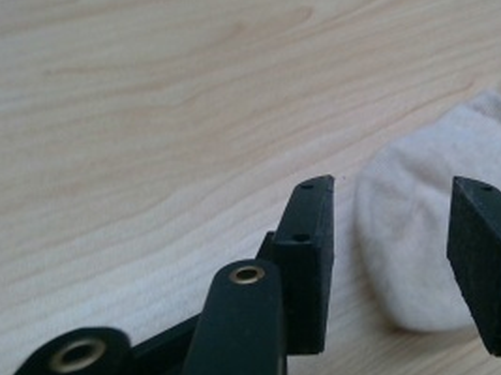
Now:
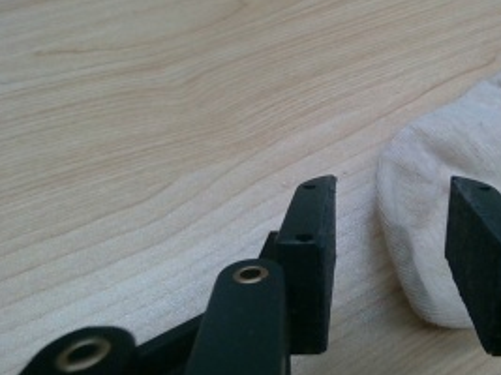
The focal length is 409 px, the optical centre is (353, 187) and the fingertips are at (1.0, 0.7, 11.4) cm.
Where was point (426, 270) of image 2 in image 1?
[400, 279]
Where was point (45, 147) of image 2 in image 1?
[52, 159]
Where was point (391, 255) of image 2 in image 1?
[366, 266]
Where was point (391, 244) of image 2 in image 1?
[366, 256]
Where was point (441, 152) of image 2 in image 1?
[418, 171]
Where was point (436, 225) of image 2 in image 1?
[410, 238]
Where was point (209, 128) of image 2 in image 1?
[205, 144]
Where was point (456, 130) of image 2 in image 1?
[432, 150]
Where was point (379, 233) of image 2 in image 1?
[357, 245]
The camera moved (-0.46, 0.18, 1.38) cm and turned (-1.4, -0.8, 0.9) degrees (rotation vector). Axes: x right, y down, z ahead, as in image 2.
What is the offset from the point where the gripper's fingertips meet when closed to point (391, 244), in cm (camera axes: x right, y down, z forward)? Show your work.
Same point in image 1: (366, 256)
Lens distortion: small
Corrected for the turn = (366, 256) rotated by (1.4, 0.8, -0.9) degrees = (373, 246)
Shift in x = 373 - 391 = -18 px
Pixels from centre = 373 - 353 = 20 px
Depth = (focal length * move right - pixels from centre * move ahead) / shift = (409 * (-0.46) - 20 * 1.38) / (-18) = (-188.14 - 27.6) / (-18) = -215.74 / (-18) = 12.0 cm
Right of the camera = (x - centre x) * depth / focal length = (391 - 353) * 12.0 / 409 = 1.1 cm
Down from the camera = (y - centre y) * depth / focal length = (244 - 187) * 12.0 / 409 = 1.7 cm
Offset = (right, down, depth) - fingertips = (1.1, 1.7, 12.0) - (1.0, 0.7, 11.4) = (0.1, 1.0, 0.6) cm
Would the fingertips close on that exact spot? maybe
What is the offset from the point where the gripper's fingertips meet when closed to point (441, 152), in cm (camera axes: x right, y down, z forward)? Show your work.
Same point in image 1: (418, 171)
Lens distortion: small, but there's too little parallax to triangulate reliably
Depth by eye ≈ 14.5 cm
Right of the camera = (x - centre x) * depth / focal length = (441 - 353) * 14.5 / 409 = 3.1 cm
Down from the camera = (y - centre y) * depth / focal length = (152 - 187) * 14.5 / 409 = -1.2 cm
Offset = (right, down, depth) - fingertips = (3.1, -1.2, 14.5) - (1.0, 0.7, 11.4) = (2.1, -1.9, 3.1) cm
Would the fingertips close on that exact spot? no
